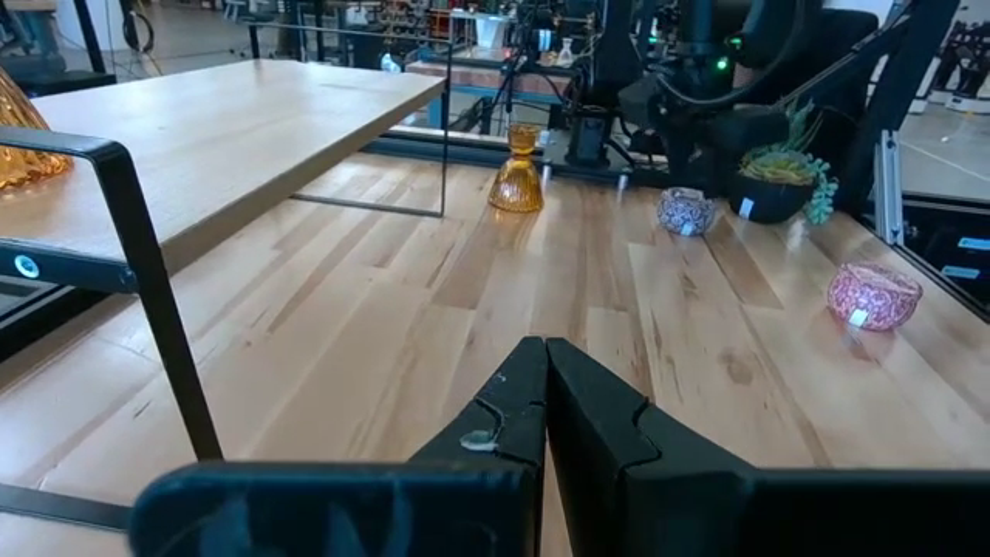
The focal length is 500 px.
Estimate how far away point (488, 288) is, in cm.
46.0
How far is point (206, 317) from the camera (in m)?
0.387
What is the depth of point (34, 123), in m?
0.201
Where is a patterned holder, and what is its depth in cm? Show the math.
Pixel: (874, 294)
Edges: (863, 328), (883, 268)
Size in the image = √((883 - 863)² + (328 - 268)²) = 63 px
True size ≈ 5.8 cm
Distance from the camera = focal length × true size / size in the image = 500 × 5.8 / 63 = 46.0 cm
